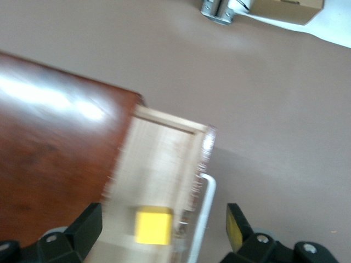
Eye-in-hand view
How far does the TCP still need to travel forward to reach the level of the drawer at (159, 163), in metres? The along-axis distance from the fingertips to the drawer at (159, 163) works out to 0.230 m.
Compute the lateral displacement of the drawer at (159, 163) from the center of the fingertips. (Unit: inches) Centering the tool tip on the drawer at (159, 163) calls for a sideways translation of 0.9 in to the left.
